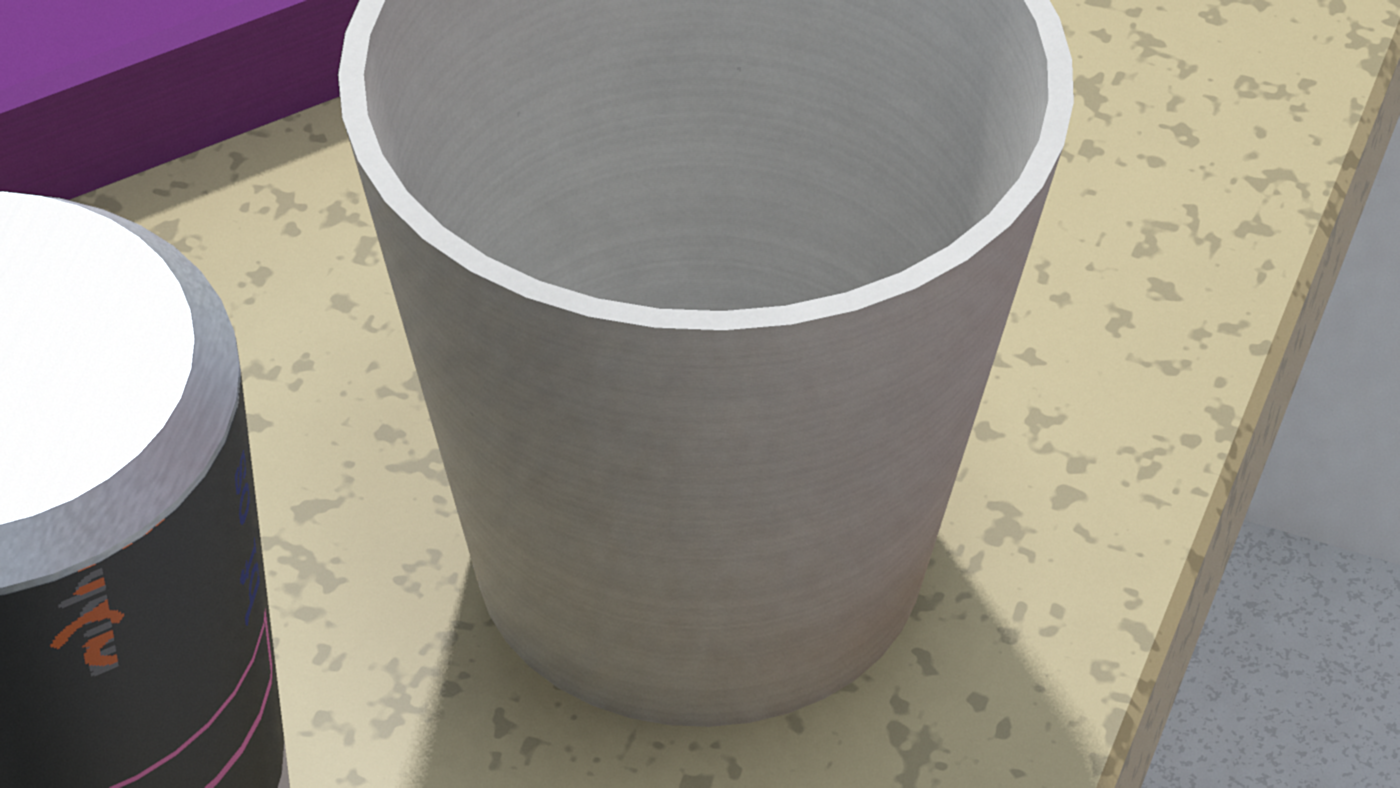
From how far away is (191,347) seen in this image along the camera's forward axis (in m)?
0.350

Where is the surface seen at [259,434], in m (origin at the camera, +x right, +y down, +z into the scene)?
(-0.063, 0.006, 0.525)

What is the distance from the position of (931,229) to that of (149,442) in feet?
0.557

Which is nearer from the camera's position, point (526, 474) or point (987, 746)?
point (526, 474)

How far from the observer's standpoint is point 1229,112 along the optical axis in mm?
573

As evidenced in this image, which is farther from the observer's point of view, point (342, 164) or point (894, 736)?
point (342, 164)

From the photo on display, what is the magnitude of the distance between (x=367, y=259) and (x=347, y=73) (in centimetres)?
10.7

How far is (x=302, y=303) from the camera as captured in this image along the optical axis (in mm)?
543

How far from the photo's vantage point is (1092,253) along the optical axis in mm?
552

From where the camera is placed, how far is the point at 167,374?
348 mm

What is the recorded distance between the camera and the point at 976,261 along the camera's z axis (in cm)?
42.6

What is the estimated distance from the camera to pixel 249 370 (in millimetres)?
533

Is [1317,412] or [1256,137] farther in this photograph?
[1317,412]

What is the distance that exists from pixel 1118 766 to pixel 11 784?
180 millimetres

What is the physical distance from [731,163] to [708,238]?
0.013 m

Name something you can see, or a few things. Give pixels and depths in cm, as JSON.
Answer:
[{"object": "cup", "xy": [701, 435], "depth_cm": 43.2}]

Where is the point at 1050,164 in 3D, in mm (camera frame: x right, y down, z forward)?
(41, -27, 434)

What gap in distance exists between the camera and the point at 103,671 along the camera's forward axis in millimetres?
349
